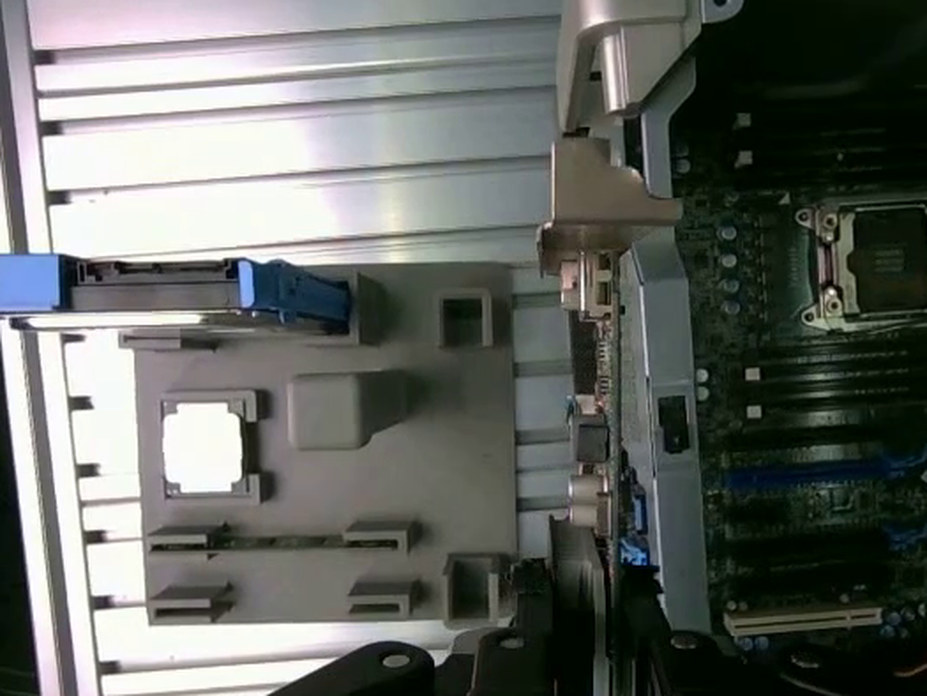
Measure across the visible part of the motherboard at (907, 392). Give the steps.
Actual span ≈ 30.3 cm
Edges: (890, 99), (922, 634)
Span in pixels = √((922 − 890)² + (634 − 99)²) = 536 px
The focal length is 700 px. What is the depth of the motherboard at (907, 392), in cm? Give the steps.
Distance from the camera = focal length × actual span / span in pixels = 700 × 30.3 / 536 = 39.6 cm
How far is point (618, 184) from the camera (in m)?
0.131
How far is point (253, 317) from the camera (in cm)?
26.3
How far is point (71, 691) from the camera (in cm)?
41.5
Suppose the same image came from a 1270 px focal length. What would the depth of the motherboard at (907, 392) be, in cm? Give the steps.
Distance from the camera = focal length × actual span / span in pixels = 1270 × 30.3 / 536 = 71.8 cm
